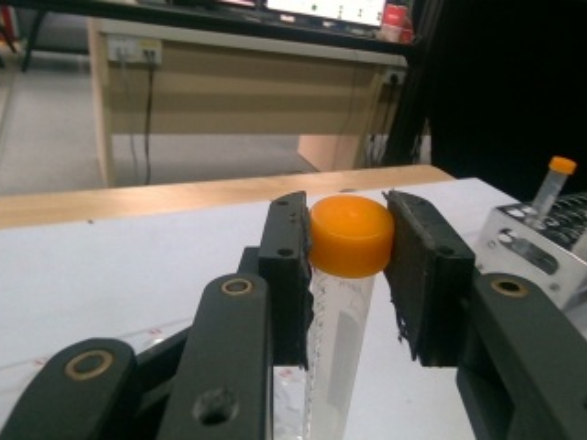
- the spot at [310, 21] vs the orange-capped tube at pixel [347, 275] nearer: the orange-capped tube at pixel [347, 275]
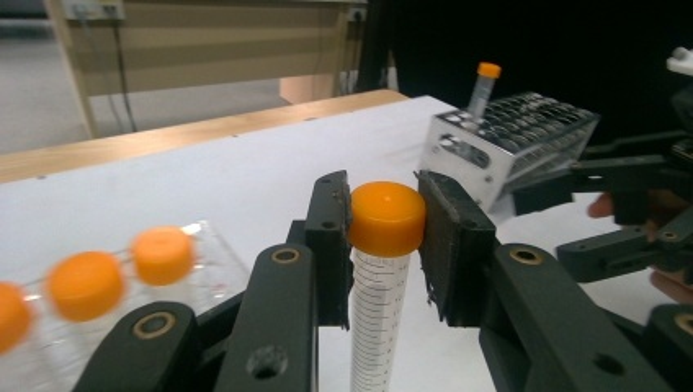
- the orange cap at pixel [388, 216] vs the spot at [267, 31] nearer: the orange cap at pixel [388, 216]
